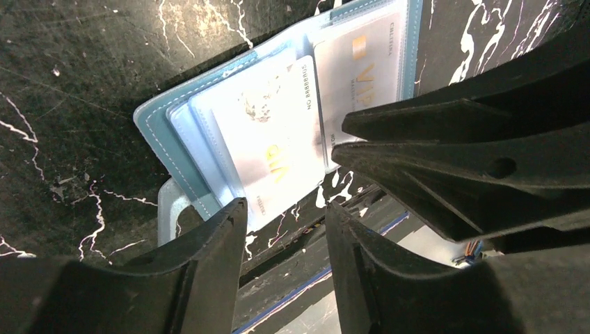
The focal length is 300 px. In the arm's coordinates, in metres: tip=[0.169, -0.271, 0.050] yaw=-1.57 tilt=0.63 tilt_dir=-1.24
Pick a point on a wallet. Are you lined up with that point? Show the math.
Wallet: at (240, 129)
Spot straight below the gripper: (260, 179)
Gap right in the image ≈ -0.008 m
Gap up in the image ≈ 0.035 m
Image right, in the arm's axes = (cos(yaw), sin(yaw)) = (cos(-1.57), sin(-1.57)) = (0.001, -1.000)
Image up, in the arm's axes = (-sin(yaw), cos(yaw)) = (1.000, 0.001)
Move = gap right × image right + gap up × image up = -0.008 × (0.001, -1.000) + 0.035 × (1.000, 0.001) = (0.035, 0.008) m
Target = tip + move = (0.169, -0.271) + (0.035, 0.008) = (0.204, -0.263) m
Distance to move = √(0.035² + 0.008²) = 0.036 m
Lined up (within 0.02 m)? 0.036 ≥ 0.02, so no
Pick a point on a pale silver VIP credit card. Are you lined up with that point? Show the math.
Pale silver VIP credit card: at (357, 55)
Spot straight below the gripper: (260, 179)
Gap right in the image ≈ 0.064 m
Gap up in the image ≈ 0.055 m
Image right, in the arm's axes = (cos(yaw), sin(yaw)) = (cos(-1.57), sin(-1.57)) = (0.001, -1.000)
Image up, in the arm's axes = (-sin(yaw), cos(yaw)) = (1.000, 0.001)
Move = gap right × image right + gap up × image up = 0.064 × (0.001, -1.000) + 0.055 × (1.000, 0.001) = (0.055, -0.064) m
Target = tip + move = (0.169, -0.271) + (0.055, -0.064) = (0.224, -0.335) m
Distance to move = √(0.055² + (-0.064)²) = 0.084 m
Lined up (within 0.02 m)? 0.084 ≥ 0.02, so no
